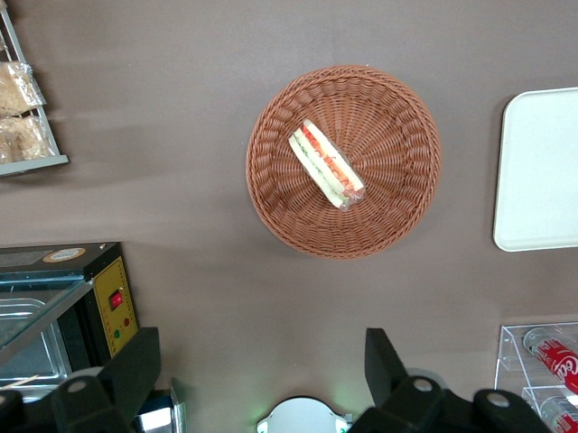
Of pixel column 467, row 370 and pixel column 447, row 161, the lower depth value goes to pixel column 447, row 161.
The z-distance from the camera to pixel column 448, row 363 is 69.1 cm.
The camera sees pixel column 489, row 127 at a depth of 55.7 cm.
